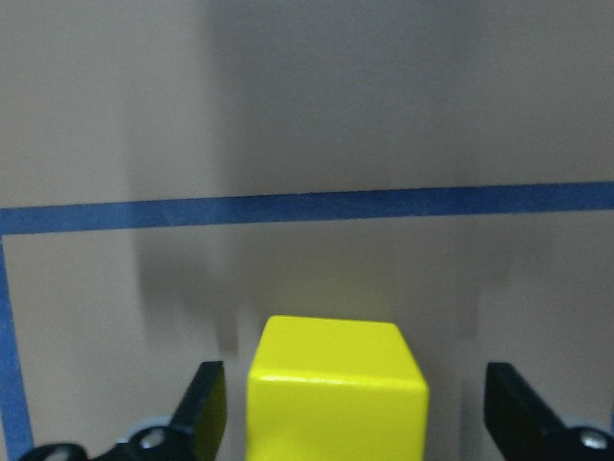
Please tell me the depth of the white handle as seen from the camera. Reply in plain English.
I can't tell, because I don't see any white handle.

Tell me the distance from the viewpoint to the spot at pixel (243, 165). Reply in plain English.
Somewhere near 169 mm.

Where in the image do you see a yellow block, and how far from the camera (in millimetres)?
(336, 394), 127 mm

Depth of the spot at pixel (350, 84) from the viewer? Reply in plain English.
Close to 164 mm.

